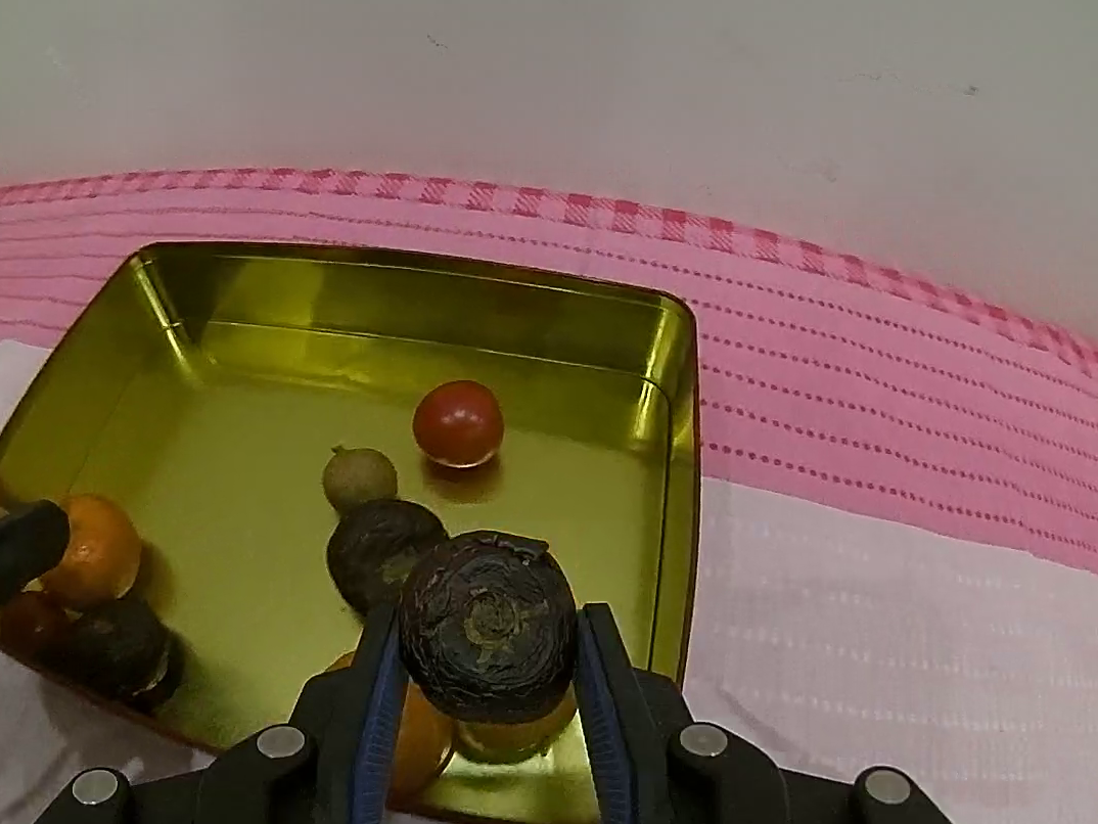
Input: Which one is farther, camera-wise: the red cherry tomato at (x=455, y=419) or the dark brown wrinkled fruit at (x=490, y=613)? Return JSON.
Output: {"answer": "red cherry tomato"}
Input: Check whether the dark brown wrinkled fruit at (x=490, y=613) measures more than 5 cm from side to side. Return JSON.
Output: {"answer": false}
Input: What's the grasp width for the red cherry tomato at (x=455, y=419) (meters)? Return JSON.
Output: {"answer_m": 0.031}
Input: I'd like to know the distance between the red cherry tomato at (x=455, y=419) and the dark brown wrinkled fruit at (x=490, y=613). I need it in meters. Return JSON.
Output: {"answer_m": 0.110}
